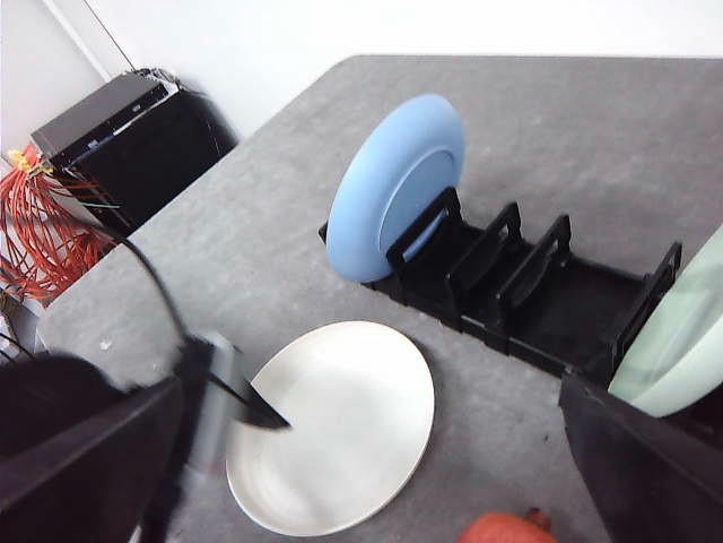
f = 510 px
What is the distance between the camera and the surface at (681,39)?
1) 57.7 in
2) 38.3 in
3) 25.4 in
3
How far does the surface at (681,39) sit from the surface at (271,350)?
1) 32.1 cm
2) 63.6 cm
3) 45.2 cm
2
